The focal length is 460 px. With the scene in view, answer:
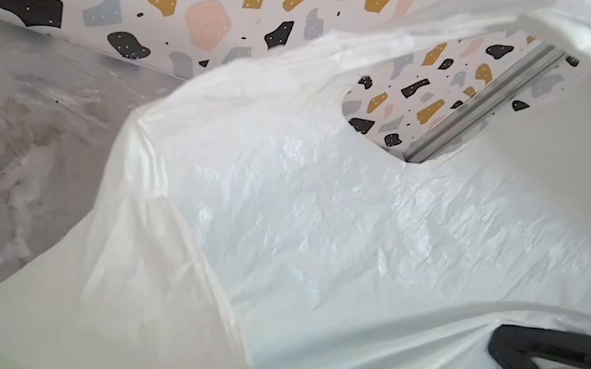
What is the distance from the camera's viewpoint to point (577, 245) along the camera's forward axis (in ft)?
0.630

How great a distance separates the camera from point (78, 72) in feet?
1.376

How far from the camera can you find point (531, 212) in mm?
202

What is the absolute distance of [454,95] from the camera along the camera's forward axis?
79.2 cm

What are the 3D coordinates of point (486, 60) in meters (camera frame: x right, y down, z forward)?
(0.282, -0.171, 0.741)

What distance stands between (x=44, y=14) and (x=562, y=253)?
1.510ft

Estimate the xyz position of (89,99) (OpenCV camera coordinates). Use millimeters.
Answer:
(-193, -73, 412)

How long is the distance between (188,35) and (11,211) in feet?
0.918

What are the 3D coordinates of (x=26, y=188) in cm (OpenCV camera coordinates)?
(-20.3, 0.4, 32.4)

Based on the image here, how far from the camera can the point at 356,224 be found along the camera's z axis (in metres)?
0.208

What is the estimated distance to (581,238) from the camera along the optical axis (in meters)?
0.191

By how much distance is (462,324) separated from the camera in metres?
0.208

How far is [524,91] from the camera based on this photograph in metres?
0.784

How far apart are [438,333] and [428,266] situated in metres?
0.029

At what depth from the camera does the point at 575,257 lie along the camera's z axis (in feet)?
0.631
